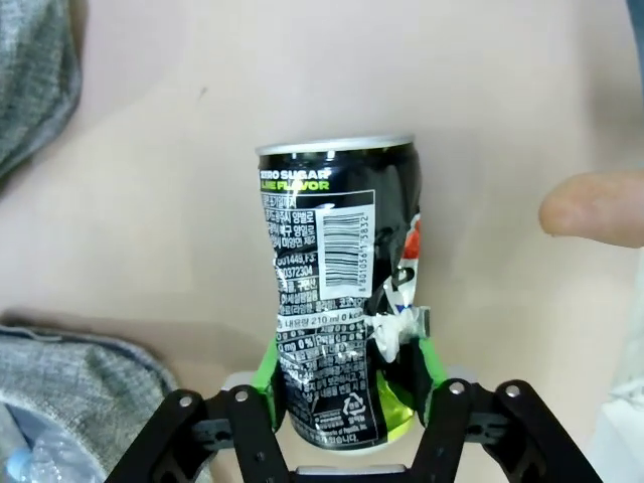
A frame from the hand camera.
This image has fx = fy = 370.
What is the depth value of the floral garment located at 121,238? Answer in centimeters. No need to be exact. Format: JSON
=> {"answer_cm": null}
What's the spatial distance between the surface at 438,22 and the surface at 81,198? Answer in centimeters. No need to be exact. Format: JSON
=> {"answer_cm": 18}
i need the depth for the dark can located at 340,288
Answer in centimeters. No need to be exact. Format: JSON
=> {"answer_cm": 11}
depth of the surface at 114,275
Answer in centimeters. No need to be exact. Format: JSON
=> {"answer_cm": 15}
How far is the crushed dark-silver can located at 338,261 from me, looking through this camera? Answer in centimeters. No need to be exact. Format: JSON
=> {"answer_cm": 10}
